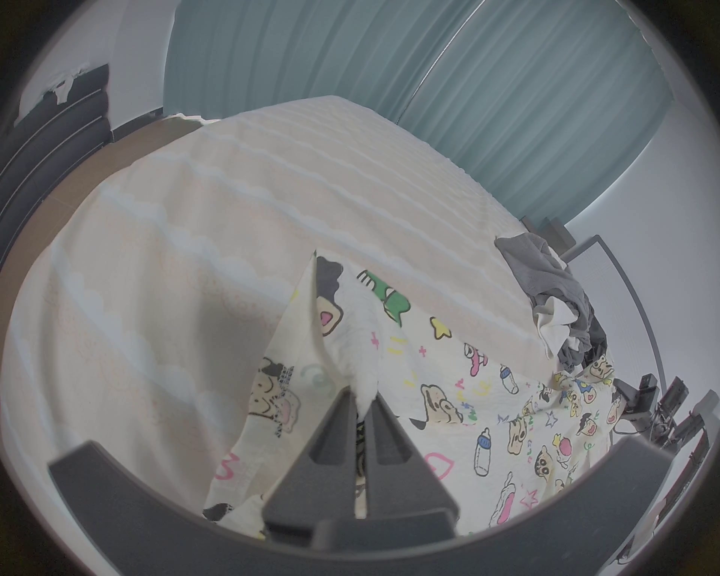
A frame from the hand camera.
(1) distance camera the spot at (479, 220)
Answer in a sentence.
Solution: Measured from the camera, the spot at (479, 220) is 16.6 in away.
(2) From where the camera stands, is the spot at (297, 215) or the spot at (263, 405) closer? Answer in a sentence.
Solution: When the spot at (297, 215) and the spot at (263, 405) are compared by distance to the camera, the closer is the spot at (263, 405).
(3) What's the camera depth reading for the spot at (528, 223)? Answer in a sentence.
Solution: The range from the camera to the spot at (528, 223) is 51.3 in.
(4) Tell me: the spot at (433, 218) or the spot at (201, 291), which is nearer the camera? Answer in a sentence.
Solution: Depth-wise, of the spot at (433, 218) and the spot at (201, 291), the nearer is the spot at (201, 291).
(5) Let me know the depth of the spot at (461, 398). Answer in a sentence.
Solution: The range from the camera to the spot at (461, 398) is 5.3 in.
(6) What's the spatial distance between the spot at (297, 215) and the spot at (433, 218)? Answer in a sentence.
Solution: The estimated distance from the spot at (433, 218) to the spot at (297, 215) is 8.4 in.
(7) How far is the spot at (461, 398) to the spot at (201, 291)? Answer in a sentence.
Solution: Between the spot at (461, 398) and the spot at (201, 291), the distance is 7.9 in.
